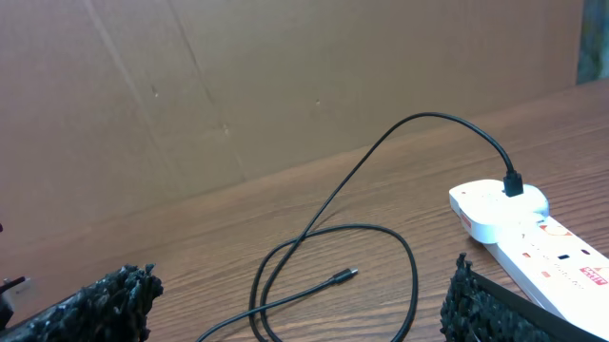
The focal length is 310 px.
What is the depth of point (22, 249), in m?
0.718
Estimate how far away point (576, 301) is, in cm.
22.0
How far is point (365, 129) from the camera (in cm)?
62.2
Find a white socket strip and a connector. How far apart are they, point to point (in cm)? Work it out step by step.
White socket strip: pixel (553, 264), depth ~ 24.7 cm
Connector: pixel (512, 180), depth ~ 27.6 cm
Gap across the image ~ 6.9 cm
Depth gap = 27.6 - 24.7 = 2.9 cm
Straight-line distance = sqrt(gap across the image**2 + depth gap**2) = sqrt(6.9**2 + 2.9**2) = 7.5 cm
